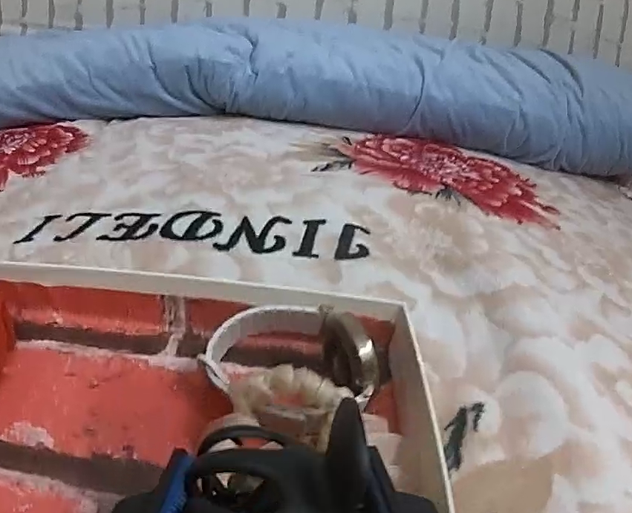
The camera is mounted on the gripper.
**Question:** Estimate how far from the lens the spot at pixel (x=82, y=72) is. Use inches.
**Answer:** 23.3 in or so.

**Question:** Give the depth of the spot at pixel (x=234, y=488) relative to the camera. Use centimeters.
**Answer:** The depth is 9.5 cm.

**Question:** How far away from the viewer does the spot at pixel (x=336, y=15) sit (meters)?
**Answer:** It's roughly 0.961 m from the lens.

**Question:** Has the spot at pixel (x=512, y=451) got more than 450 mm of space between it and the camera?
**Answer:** no

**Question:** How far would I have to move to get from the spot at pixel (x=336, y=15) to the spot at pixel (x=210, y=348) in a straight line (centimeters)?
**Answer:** 98.4 cm

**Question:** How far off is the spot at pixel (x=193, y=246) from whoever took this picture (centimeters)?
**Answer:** Estimated at 31.9 cm.

